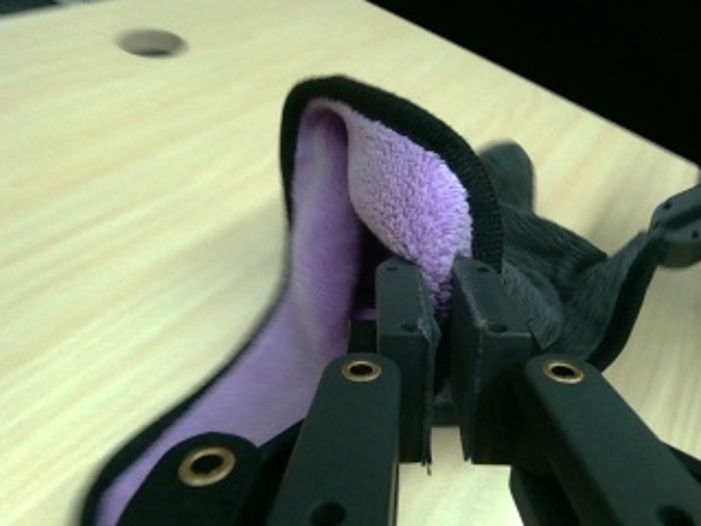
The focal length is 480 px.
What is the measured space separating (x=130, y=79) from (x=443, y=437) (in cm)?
32.9

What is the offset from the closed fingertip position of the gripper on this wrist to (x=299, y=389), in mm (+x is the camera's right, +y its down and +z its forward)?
(-41, 47, 94)

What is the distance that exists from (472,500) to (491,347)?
15.0 centimetres

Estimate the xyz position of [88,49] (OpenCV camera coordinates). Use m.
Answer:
(-0.200, -0.164, 0.381)

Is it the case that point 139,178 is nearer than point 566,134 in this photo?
Yes

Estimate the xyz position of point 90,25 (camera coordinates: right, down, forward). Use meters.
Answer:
(-0.211, -0.195, 0.406)

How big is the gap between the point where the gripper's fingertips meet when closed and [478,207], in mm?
25

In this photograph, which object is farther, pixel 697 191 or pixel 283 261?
pixel 283 261

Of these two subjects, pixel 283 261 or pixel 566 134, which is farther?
pixel 566 134

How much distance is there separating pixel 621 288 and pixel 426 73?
31.1 centimetres

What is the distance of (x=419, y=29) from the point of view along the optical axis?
0.51 metres

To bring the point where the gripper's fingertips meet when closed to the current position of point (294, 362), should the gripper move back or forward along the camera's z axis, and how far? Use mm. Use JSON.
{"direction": "forward", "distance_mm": 103}

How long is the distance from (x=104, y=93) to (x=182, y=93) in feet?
0.17

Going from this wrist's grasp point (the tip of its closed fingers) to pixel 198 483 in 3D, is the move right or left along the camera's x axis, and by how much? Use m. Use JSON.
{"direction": "left", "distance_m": 0.036}

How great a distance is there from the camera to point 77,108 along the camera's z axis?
1.083 feet

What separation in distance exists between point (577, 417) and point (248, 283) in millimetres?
211

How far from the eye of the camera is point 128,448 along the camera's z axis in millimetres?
188

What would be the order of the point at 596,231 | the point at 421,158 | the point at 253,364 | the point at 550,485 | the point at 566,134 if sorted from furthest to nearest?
the point at 566,134 > the point at 596,231 > the point at 253,364 > the point at 421,158 > the point at 550,485

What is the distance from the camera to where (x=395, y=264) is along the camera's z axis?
0.11 meters

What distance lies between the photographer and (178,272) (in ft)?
0.82

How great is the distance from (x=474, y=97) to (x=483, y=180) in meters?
0.34

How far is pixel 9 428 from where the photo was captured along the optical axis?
19.3 cm

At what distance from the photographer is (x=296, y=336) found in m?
0.22

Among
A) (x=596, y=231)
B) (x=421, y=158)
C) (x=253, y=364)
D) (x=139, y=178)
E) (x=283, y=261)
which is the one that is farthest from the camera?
(x=596, y=231)

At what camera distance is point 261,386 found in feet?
0.68

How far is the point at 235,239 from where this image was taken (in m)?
0.27

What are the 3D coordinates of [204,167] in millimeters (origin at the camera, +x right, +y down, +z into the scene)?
(-91, -60, 308)
